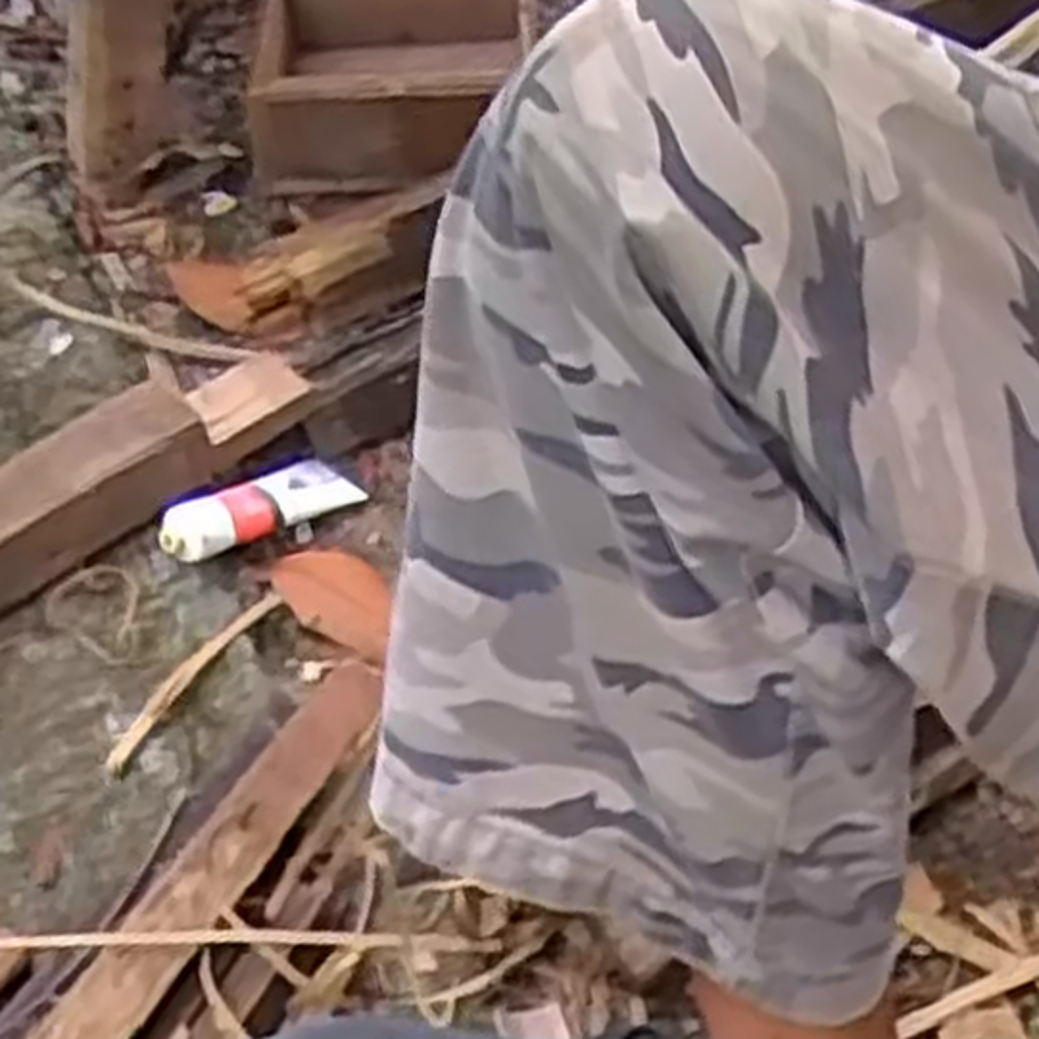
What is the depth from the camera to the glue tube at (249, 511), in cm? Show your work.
Opposite edges: (158, 547), (348, 477)
Physical span across the view ≈ 12.3 cm
Apparent span = √((348 - 158)² + (547 - 477)²) = 202 px
Focal length ≈ 1490 px
Distance from the camera = focal length × physical span / apparent span = 1490 × 12.3 / 202 = 90.7 cm
